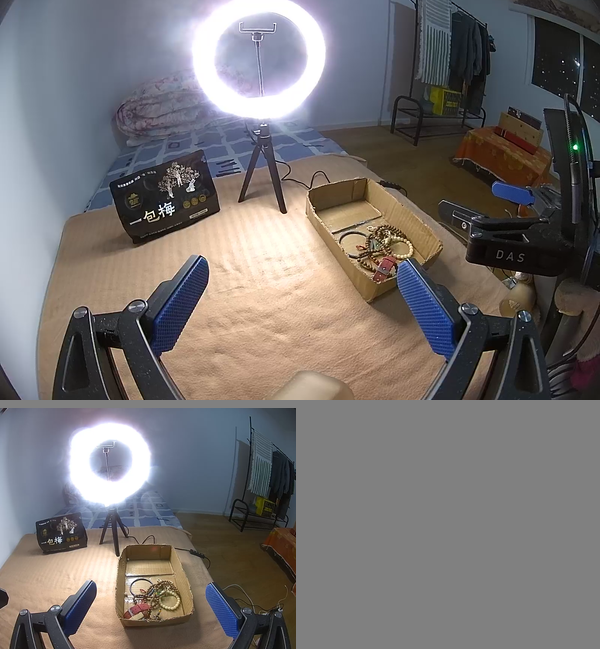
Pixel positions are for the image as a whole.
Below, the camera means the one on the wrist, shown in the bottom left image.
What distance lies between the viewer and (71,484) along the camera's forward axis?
3.498 feet

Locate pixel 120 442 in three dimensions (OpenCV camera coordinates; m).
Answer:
(-0.086, -0.276, 0.351)

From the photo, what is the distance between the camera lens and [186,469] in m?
1.638

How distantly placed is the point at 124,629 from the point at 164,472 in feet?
5.726

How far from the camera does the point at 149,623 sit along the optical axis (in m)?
0.226

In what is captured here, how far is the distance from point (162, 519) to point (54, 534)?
62.9 centimetres

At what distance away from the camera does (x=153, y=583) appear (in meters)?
0.375

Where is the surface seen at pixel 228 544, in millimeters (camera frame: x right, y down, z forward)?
(864, 145, 1219)

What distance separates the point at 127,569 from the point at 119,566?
0.063 metres

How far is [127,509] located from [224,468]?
1.639 m

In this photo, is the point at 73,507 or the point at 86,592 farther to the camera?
the point at 73,507

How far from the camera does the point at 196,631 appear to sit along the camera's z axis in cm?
23.2

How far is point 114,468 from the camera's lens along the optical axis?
46.31 inches

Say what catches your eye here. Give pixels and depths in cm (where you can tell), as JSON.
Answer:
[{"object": "cream bead bracelet", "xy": [170, 604]}, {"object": "black bangle", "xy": [141, 584]}, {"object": "shallow cardboard box", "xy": [184, 576], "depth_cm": 33.4}, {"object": "black printed bag", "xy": [61, 533], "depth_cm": 48.2}, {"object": "black tripod", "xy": [114, 533], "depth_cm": 49.8}, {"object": "red strap", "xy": [137, 609], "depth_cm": 23.8}]

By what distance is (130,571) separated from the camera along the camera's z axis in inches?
16.12

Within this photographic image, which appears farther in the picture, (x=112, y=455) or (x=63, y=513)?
(x=112, y=455)

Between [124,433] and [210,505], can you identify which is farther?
[210,505]

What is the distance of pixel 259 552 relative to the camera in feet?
3.527
